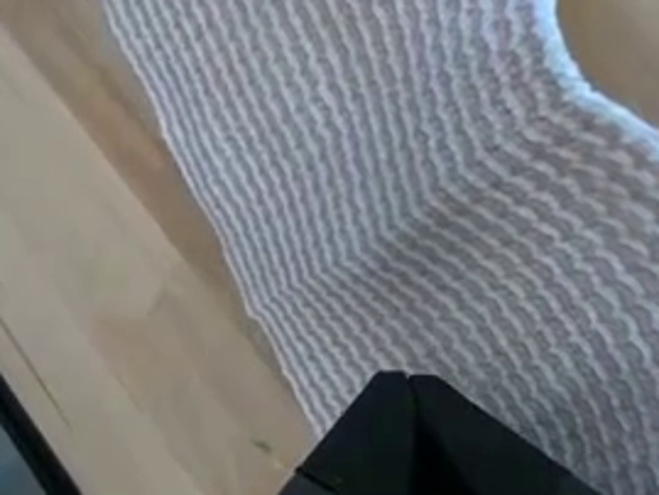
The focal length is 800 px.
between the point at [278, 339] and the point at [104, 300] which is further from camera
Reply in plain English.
Of the point at [278, 339] and the point at [104, 300], the more remote from the camera is the point at [104, 300].

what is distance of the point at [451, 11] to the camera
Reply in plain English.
From the lens, the point at [451, 11] is about 3.7 inches away.

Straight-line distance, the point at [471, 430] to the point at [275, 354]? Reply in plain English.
A string stretched from the point at [471, 430] to the point at [275, 354] would measure 2.2 inches.

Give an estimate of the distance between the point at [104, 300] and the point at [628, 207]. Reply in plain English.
The Euclidean distance from the point at [104, 300] to the point at [628, 207] measures 4.6 inches.

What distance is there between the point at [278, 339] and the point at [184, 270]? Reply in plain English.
distance from the point at [278, 339] to the point at [184, 270] is roughly 1.0 inches

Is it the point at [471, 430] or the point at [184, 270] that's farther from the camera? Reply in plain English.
Of the two, the point at [471, 430] and the point at [184, 270], the farther is the point at [184, 270].

